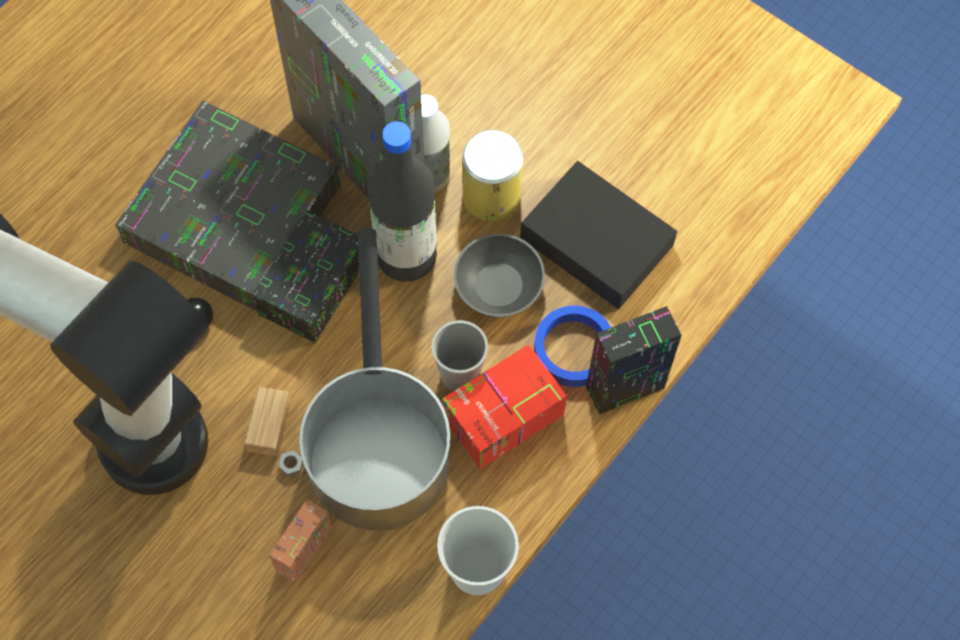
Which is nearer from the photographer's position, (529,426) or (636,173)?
(529,426)

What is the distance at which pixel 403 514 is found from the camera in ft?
5.90

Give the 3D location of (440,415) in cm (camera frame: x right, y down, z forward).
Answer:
(-4.5, 11.0, 182.3)

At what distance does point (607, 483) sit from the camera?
9.012ft

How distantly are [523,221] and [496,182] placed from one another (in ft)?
0.24

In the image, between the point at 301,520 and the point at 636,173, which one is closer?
the point at 301,520

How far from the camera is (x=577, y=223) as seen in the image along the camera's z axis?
1953 millimetres

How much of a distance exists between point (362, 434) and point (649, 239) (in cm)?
42.5

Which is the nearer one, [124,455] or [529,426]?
[124,455]

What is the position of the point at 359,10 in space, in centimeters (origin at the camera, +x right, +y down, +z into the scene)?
(-16.2, -41.6, 212.4)

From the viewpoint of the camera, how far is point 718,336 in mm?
2857

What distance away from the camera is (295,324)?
75.11 inches

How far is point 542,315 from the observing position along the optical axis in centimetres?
195.1

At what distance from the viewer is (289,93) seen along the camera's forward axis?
1997mm

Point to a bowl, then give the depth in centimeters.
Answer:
(499, 275), 196.8 centimeters

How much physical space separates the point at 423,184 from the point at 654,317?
30.0 centimetres

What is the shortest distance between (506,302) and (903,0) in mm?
1565

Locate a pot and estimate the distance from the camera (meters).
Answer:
[375, 430], 1.887 meters

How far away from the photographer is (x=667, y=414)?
110.14 inches
